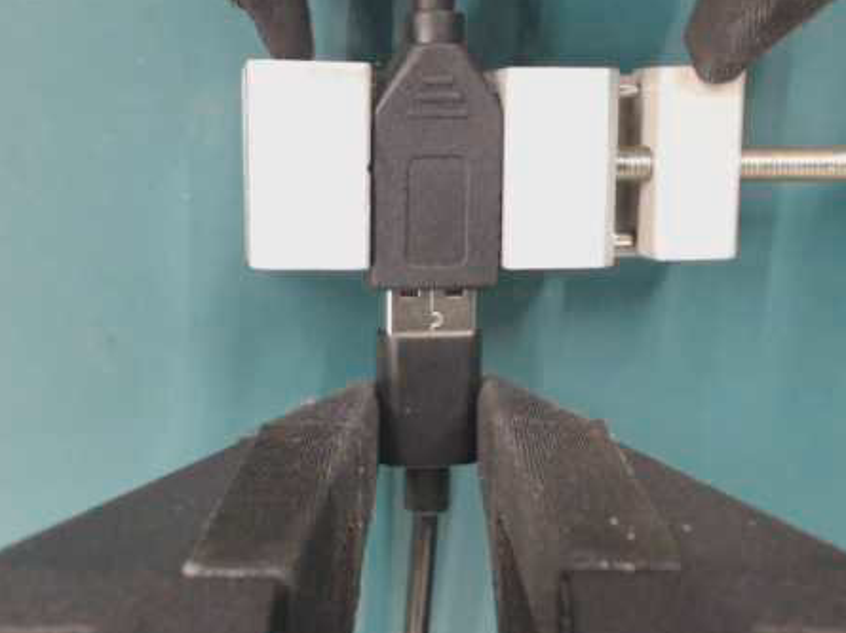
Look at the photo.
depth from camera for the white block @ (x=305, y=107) It's 13.9 centimetres away.
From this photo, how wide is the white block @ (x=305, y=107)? I'd put it at 1.4 centimetres.
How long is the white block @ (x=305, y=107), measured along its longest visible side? Estimated 2.3 centimetres.
